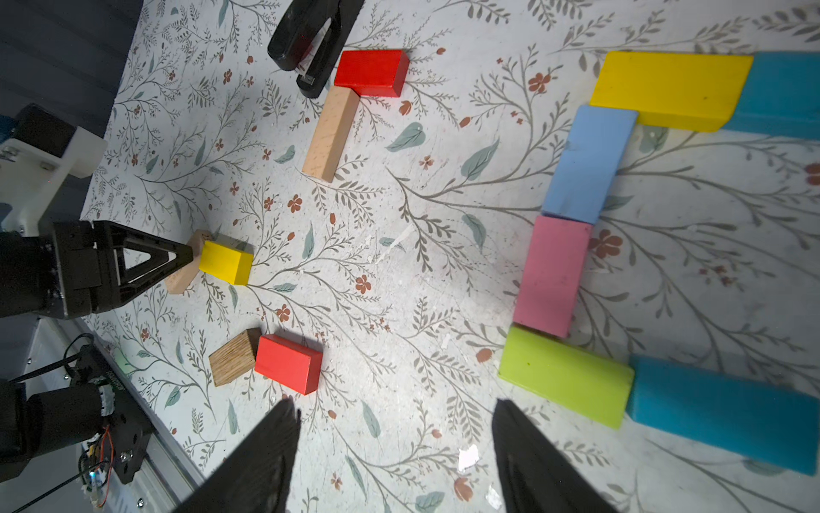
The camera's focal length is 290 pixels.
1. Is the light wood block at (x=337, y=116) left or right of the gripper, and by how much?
5.3 centimetres to the left
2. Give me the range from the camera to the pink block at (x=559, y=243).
16.3 centimetres
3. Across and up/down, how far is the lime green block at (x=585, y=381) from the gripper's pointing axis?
9.8 centimetres to the right, 3.7 centimetres down
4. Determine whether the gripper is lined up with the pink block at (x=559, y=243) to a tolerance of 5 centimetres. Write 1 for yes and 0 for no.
0
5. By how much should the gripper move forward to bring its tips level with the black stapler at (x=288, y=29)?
22.4 centimetres
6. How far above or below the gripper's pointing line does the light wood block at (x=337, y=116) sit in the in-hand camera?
7.5 centimetres up
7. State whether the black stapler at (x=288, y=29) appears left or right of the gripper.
left
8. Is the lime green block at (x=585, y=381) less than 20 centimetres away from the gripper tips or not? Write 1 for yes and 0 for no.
1
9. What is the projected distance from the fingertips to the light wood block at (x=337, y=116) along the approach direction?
20.3 centimetres
